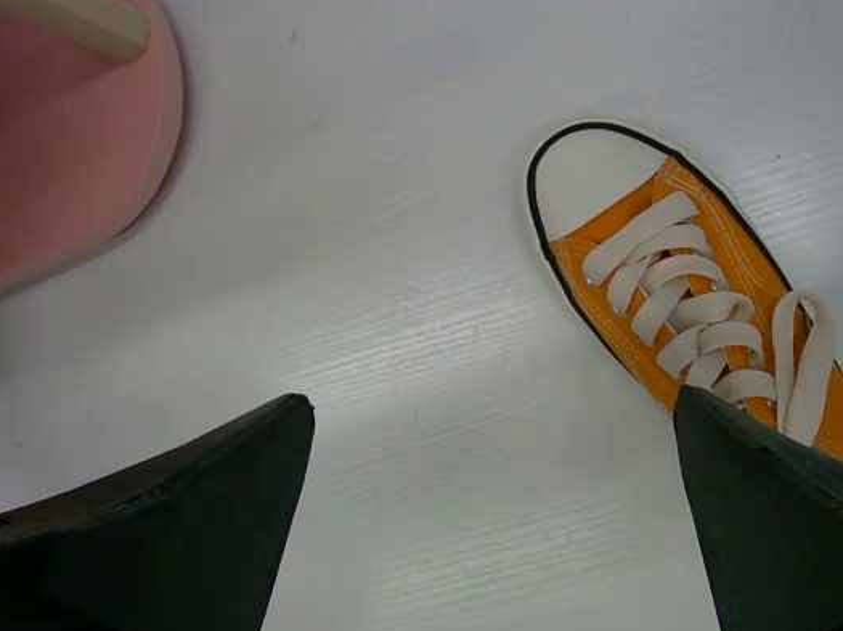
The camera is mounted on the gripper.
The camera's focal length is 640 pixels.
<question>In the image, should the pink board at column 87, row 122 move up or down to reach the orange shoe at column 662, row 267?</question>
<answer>down</answer>
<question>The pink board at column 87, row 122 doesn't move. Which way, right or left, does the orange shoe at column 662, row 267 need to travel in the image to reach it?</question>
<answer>left</answer>
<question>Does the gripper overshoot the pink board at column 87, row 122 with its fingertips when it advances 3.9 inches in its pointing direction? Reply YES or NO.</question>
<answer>NO</answer>
